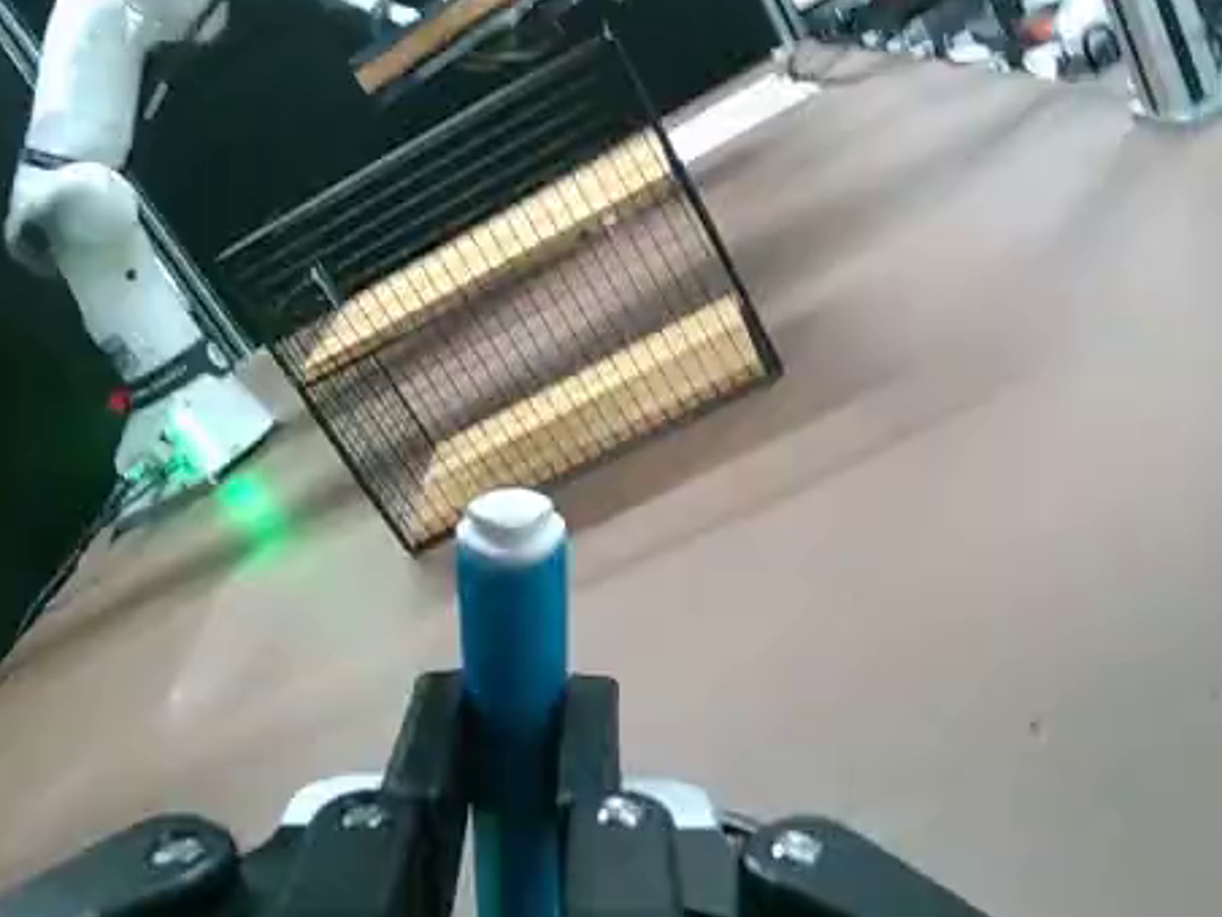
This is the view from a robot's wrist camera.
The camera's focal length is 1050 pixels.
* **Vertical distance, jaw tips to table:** 0.199 metres.
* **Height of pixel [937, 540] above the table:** 0.000 metres.
